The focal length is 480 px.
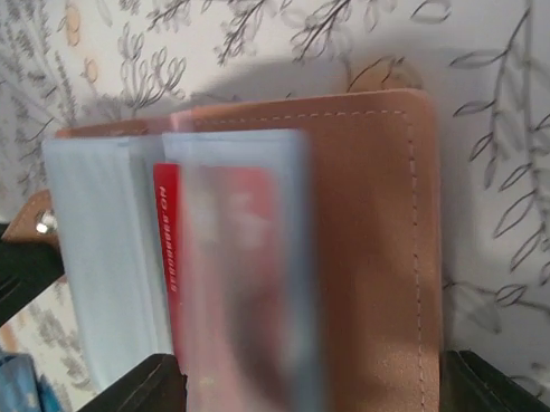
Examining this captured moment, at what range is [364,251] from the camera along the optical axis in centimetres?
9.2

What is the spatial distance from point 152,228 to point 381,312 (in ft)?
0.23

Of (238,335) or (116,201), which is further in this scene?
(116,201)

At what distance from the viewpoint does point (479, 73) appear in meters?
0.08

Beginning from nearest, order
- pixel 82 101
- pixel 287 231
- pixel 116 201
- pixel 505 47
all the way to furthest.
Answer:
pixel 505 47 → pixel 287 231 → pixel 116 201 → pixel 82 101

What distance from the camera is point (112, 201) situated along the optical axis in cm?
14.5

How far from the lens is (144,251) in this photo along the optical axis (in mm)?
138

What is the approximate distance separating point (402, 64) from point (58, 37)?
0.14m

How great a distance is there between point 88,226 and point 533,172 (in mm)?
131

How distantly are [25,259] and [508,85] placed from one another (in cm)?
17.0

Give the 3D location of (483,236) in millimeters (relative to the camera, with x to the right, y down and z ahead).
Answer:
(38, 6, 85)

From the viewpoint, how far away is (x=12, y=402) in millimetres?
325

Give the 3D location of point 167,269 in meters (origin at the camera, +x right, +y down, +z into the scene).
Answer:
(-0.029, 0.017, 0.131)

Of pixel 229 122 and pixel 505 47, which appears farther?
pixel 229 122

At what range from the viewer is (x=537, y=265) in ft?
0.26

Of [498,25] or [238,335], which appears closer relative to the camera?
[498,25]

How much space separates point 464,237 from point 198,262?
0.06 m

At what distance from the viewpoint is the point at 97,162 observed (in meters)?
0.14

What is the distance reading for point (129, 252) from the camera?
145 millimetres

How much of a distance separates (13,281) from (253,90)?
129 millimetres

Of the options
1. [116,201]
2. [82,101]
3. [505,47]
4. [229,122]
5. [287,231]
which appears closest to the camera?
[505,47]

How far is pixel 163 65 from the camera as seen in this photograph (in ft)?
0.46

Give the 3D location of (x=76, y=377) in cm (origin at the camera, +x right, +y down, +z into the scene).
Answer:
(-9.9, 8.6, 24.6)
